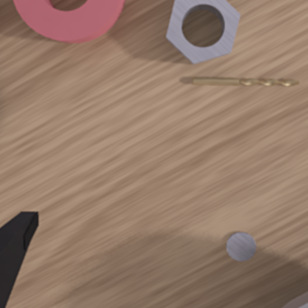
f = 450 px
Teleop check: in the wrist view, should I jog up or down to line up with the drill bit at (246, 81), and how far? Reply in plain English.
Jog 2.0 cm up.
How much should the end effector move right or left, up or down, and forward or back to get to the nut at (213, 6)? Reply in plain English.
2.5 cm to the right, 6.5 cm up and 13.1 cm forward to get there.
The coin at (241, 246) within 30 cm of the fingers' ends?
Yes.
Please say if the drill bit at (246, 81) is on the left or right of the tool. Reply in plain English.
Should be right.
